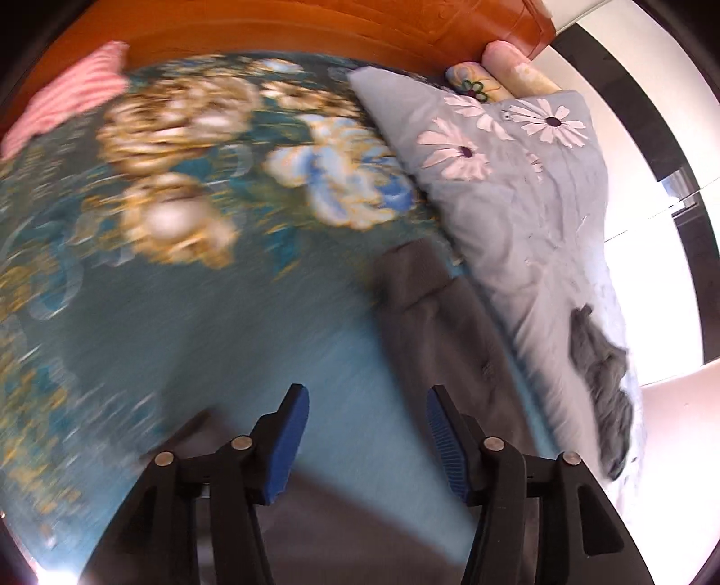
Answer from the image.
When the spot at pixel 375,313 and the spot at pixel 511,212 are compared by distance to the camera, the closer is the spot at pixel 375,313.
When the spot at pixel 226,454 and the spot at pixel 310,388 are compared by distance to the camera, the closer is the spot at pixel 226,454.
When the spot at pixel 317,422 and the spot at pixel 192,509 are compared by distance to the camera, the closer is the spot at pixel 192,509.
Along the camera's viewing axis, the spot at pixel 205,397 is 0.174 meters out.
